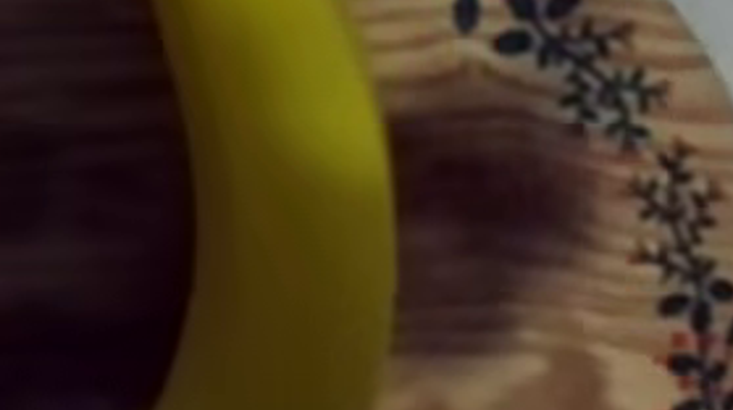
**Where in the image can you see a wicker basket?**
Not in the image.

**Give the pixel coordinates of a banana.**
(269, 235)

